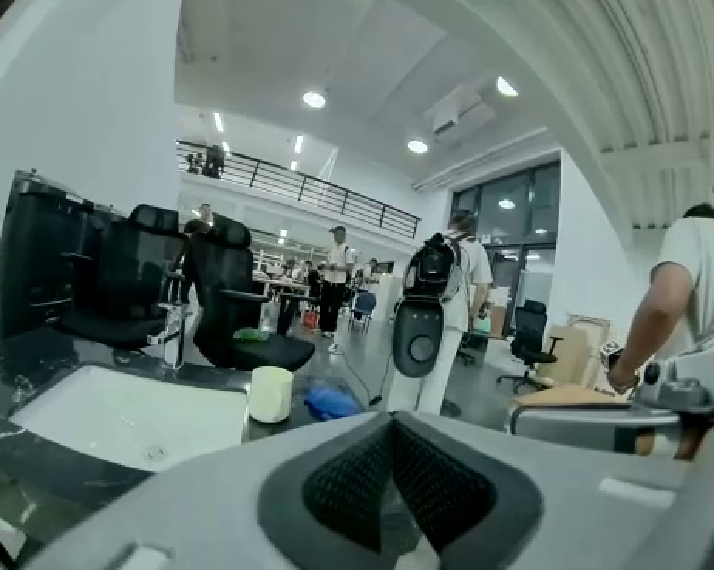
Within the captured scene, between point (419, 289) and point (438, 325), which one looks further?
point (419, 289)

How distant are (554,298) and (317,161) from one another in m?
6.905

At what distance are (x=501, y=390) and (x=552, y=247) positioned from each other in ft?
10.807

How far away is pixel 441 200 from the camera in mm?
6492

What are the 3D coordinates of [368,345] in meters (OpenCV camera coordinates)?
(0.165, 0.918, 3.481)

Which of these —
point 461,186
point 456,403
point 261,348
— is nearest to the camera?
point 261,348

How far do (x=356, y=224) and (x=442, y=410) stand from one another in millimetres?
5439

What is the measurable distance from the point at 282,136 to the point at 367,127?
2312 mm

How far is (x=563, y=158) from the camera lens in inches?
128.76

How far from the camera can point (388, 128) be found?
18.249 feet

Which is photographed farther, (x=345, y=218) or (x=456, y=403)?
(x=345, y=218)

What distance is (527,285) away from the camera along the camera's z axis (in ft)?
13.343

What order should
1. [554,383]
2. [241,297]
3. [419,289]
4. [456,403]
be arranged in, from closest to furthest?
[241,297]
[419,289]
[456,403]
[554,383]

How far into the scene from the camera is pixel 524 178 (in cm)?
450.2

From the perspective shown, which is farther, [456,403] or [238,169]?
[238,169]

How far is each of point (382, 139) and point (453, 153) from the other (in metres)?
1.976

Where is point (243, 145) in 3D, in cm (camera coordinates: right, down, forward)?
(-321.4, -384.9, 584.7)

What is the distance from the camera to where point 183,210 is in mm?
4991

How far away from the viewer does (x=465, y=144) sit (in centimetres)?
526.2

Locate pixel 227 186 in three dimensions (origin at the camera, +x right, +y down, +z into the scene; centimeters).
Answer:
(-310.3, -236.0, 517.2)

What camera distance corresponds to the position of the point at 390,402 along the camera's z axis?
4.794 feet

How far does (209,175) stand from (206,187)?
369 millimetres

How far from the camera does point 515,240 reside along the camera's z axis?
14.593 feet
